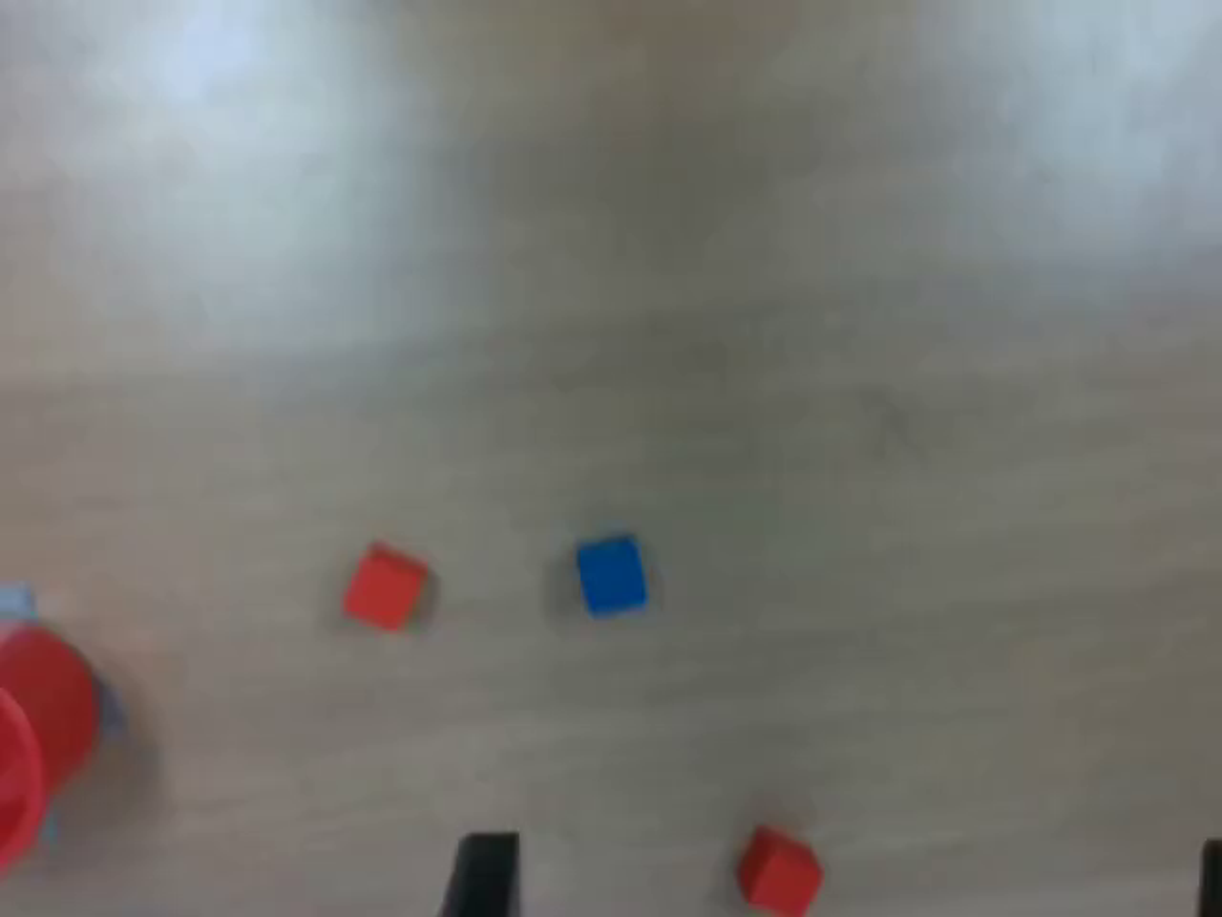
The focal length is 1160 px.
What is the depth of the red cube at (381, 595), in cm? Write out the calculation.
Real size: about 3.0 cm
Endpoints: (369, 623), (401, 555)
Size in the image = sqrt((401 - 369)^2 + (623 - 555)^2) = 75 px
Depth = focal length * real size / size in the image = 1160 * 3.0 / 75 = 46.4 cm
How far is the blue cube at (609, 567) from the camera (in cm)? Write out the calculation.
Real size: about 3.0 cm
Endpoints: (603, 539), (621, 612)
Size in the image = sqrt((621 - 603)^2 + (612 - 539)^2) = 75 px
Depth = focal length * real size / size in the image = 1160 * 3.0 / 75 = 46.4 cm
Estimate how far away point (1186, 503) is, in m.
0.51
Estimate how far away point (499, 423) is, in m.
0.48
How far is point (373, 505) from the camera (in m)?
0.48
